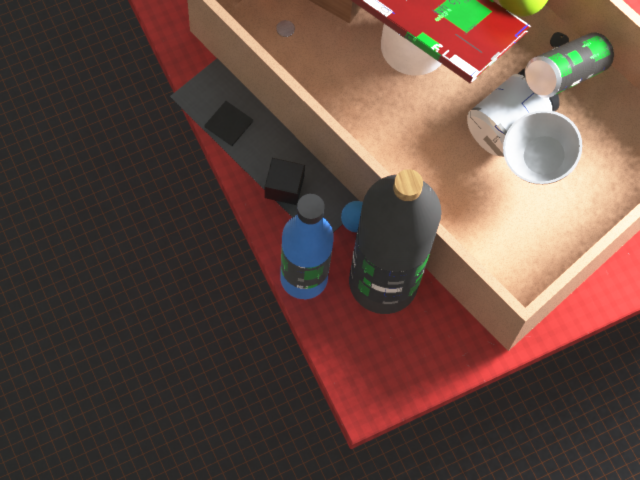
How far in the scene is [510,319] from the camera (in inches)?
66.10

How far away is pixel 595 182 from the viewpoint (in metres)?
1.842

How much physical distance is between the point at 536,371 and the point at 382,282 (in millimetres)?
860

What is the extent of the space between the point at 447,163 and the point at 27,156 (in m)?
0.993

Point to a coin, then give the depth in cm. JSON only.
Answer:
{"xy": [285, 28], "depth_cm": 190.2}

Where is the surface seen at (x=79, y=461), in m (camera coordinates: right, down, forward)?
(-0.400, 0.368, 2.359)

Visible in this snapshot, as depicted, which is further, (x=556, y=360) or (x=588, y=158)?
(x=556, y=360)

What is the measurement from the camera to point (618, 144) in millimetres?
1863

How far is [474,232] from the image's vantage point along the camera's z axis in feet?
5.936

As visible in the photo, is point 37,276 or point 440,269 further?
point 37,276

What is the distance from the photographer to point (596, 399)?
7.990 ft

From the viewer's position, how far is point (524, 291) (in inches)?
70.21

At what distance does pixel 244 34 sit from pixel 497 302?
45.7 cm

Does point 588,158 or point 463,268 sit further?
point 588,158

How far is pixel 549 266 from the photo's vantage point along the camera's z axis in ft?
5.896

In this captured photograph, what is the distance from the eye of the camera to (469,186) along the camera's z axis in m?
1.832

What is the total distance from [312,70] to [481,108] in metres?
0.238

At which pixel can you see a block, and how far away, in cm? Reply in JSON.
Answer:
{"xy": [284, 181], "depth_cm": 178.1}

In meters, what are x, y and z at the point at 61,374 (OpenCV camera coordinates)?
(-0.439, 0.228, 2.411)
